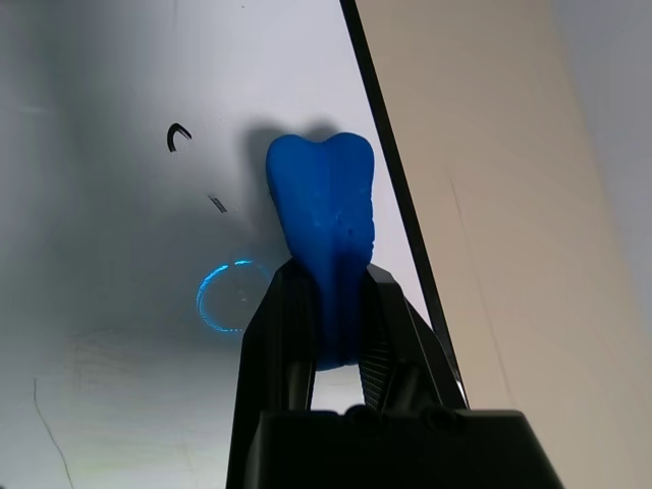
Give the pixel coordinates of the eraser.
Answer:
(323,234)

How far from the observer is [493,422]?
0.065 metres

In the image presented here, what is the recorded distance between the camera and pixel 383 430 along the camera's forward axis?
62 millimetres

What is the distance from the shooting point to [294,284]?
0.351 ft

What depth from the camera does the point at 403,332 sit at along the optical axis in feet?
0.303

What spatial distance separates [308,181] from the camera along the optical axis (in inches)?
4.67

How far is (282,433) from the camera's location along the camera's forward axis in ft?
0.198

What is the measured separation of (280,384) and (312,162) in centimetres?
6.7

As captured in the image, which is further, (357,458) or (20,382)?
(20,382)

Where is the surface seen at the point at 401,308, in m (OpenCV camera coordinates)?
(0.021, 0.016, 0.101)

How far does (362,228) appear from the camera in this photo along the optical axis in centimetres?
12.1

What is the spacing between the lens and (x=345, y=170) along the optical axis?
12.3 cm

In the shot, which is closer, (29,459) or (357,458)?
(357,458)

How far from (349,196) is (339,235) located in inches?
0.51

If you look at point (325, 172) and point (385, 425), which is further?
point (325, 172)

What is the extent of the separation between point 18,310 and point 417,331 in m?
0.133

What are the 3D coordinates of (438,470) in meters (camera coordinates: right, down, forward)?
(0.017, 0.032, 0.057)
